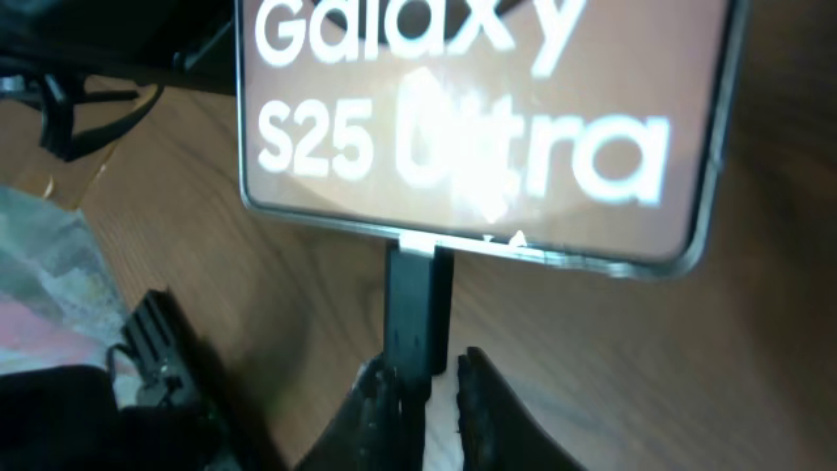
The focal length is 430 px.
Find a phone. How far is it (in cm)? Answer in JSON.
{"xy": [487, 126], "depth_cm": 6.3}
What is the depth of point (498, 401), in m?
0.070
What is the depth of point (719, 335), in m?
0.235
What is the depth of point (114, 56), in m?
0.084
